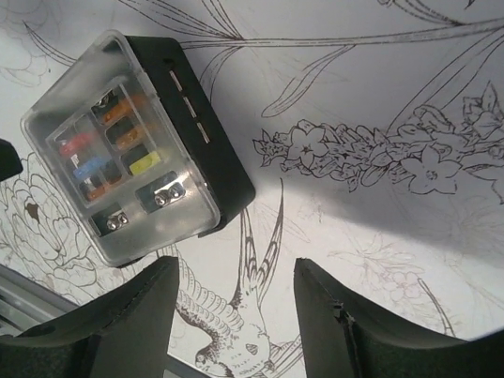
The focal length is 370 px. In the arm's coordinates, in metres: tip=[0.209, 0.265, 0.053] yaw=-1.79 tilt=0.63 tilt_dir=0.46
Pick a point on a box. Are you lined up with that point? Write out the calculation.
Box: at (130, 149)
Spot straight below the gripper: (269, 224)
Offset right in the image ~ -0.051 m
Offset up in the image ~ 0.041 m
Image right, in the arm's axes = (cos(yaw), sin(yaw)) = (cos(-1.79), sin(-1.79)) = (-0.217, -0.976)
Image up, in the arm's axes = (-sin(yaw), cos(yaw)) = (0.976, -0.217)
Move = offset right * image right + offset up * image up = -0.051 * (-0.217, -0.976) + 0.041 * (0.976, -0.217) = (0.051, 0.041) m
Goal = tip + move = (0.209, 0.265) + (0.051, 0.041) = (0.260, 0.306) m
Distance to move = sqrt(0.051**2 + 0.041**2) = 0.065 m
Lined up (within 0.02 m)? 0.065 >= 0.02, so no
